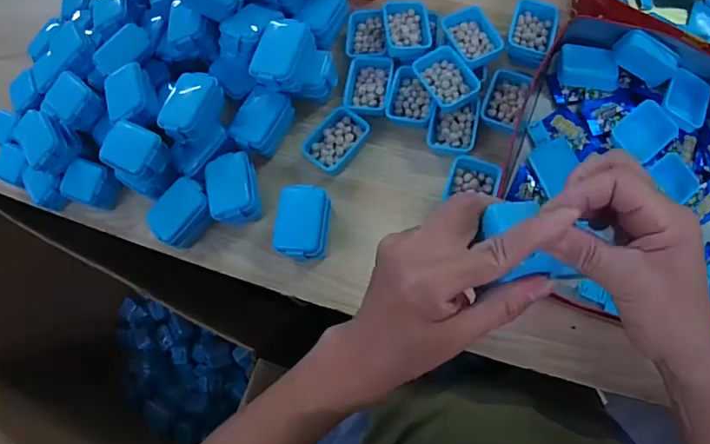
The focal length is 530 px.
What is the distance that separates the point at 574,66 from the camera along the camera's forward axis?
451 mm

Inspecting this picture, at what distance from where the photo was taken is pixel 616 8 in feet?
1.351

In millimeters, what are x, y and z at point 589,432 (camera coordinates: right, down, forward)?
(211, 191, 423)

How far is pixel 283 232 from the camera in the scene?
0.443 meters

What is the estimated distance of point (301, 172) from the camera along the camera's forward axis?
49.8 cm

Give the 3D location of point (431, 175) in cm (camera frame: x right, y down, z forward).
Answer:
(6.9, -4.3, 48.1)

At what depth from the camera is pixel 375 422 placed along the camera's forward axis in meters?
0.446

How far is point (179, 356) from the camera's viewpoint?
112.9 cm

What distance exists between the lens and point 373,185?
0.486 meters

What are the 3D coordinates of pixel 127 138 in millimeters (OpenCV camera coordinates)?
(-203, -77, 441)

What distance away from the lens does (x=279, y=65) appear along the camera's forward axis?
43.6cm

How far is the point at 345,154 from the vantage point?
480 mm
